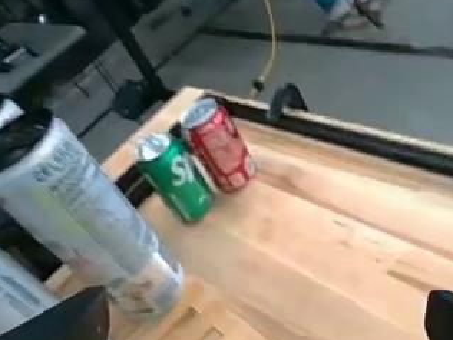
Tell me how far into the scene the green can seen at (164, 159) sits, measured from the camera.
From where the picture was taken, the green can seen at (164, 159) is about 57.9 cm away.

Along its longest axis, how long is the green can seen at (164, 159)?
The true length of the green can seen at (164, 159), not its pixel size, is 13.1 cm.

The green can seen at (164, 159) — how wide is it in reality?
The real-world width of the green can seen at (164, 159) is close to 5.8 cm.

What would a ruler say the red can seen at (212, 134) is, lengthwise?
Based on the photo, the length of the red can seen at (212, 134) is estimated at 12.8 cm.

i need the depth for the black lid seen at (12, 142)
The black lid seen at (12, 142) is at a depth of 25.2 cm.

I'm wondering whether the red can seen at (212, 134) is less wide than 4 cm. Answer yes or no.
No

